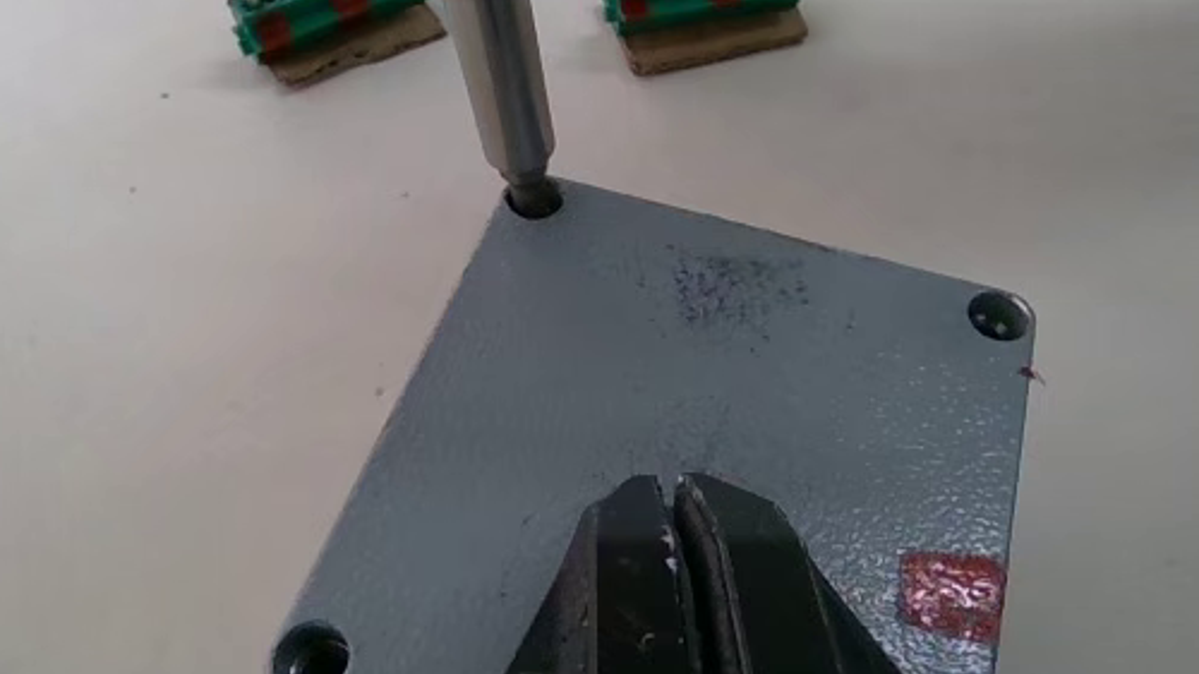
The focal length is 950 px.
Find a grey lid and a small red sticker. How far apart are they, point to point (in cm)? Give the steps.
Grey lid: at (746, 392), depth: about 11.3 cm
Small red sticker: at (948, 593), depth: about 10.1 cm
Offset in the image plane: about 2.9 cm
Depth offset = 11.3 - 10.1 = 1.2 cm
Straight-line distance = sqrt(offset in the image plane^2 + depth offset^2) = sqrt(2.9^2 + 1.2^2) = 3.1 cm
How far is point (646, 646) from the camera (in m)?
0.067
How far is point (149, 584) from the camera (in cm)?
16.2
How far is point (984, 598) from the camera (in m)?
0.100
